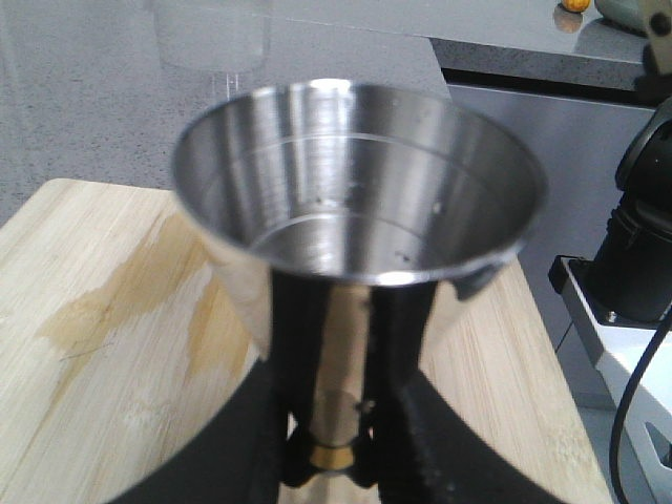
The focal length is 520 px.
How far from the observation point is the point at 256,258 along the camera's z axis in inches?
2.29

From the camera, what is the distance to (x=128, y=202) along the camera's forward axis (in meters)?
0.30

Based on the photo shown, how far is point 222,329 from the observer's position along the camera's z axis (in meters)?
0.23

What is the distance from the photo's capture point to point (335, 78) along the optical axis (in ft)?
1.82

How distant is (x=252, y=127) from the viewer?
9.6cm

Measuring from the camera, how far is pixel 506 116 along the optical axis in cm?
80.5

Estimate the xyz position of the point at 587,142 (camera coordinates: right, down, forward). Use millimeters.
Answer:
(396, -140, 823)

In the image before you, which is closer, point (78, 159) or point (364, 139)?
point (364, 139)

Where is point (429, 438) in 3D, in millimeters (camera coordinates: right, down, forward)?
(14, 30, 75)

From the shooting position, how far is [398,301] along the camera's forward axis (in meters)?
0.06

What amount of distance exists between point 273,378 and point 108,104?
0.41 meters

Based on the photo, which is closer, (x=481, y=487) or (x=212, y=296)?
(x=481, y=487)

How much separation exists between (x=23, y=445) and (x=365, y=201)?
15.2cm

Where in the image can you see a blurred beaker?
(212,35)

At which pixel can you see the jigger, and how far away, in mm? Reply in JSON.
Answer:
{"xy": [357, 179], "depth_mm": 110}

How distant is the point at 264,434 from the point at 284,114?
0.186 ft

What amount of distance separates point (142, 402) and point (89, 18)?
1.837 feet

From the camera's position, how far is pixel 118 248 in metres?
0.26

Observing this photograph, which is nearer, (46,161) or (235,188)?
(235,188)
